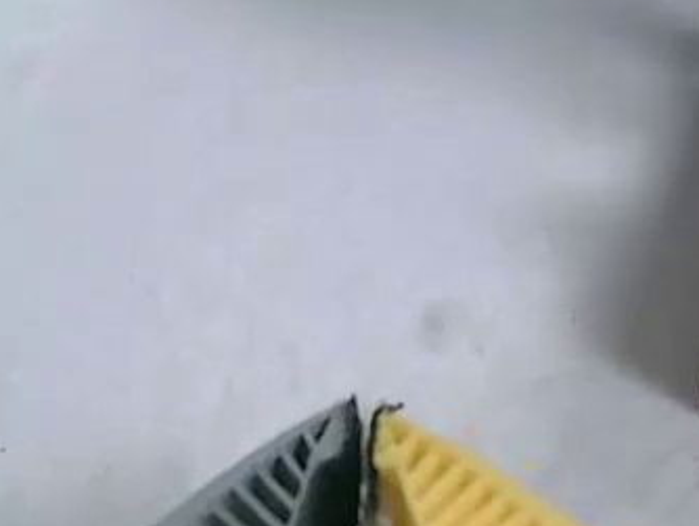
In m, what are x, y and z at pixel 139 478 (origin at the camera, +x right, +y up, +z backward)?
(-0.048, -0.050, -0.226)

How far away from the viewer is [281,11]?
1.188ft

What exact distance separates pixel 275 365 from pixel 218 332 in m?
0.02

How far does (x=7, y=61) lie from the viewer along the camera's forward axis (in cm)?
34.9

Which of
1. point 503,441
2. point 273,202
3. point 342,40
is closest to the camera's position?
point 503,441

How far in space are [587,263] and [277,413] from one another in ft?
0.31

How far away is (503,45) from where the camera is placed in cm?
33.7

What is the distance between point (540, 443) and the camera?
8.75 inches

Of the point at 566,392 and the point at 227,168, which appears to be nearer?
the point at 566,392

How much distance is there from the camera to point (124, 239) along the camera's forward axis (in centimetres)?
28.1

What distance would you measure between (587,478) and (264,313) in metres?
0.10

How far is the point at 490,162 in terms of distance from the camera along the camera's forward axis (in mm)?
293

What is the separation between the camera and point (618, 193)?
27.9cm

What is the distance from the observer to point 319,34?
13.74 inches

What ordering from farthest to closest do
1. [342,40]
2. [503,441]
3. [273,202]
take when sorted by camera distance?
[342,40] → [273,202] → [503,441]

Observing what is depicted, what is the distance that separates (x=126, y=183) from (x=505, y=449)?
0.15 metres

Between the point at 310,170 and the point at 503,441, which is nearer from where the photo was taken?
the point at 503,441

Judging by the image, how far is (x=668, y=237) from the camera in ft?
0.87

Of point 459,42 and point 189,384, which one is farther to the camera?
point 459,42

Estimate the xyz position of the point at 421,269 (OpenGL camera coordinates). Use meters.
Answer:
(0.020, -0.002, -0.264)

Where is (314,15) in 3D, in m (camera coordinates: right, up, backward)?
(-0.013, 0.094, -0.358)

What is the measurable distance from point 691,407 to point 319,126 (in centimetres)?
15.0

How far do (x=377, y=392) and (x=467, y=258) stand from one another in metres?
0.05
